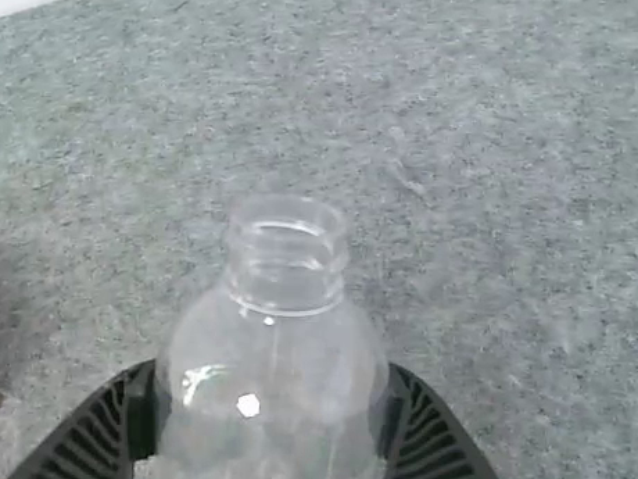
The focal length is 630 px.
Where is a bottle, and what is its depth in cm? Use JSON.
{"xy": [243, 461], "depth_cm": 13.0}
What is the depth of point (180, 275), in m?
0.279
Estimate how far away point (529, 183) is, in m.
0.274
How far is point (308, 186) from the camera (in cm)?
29.0
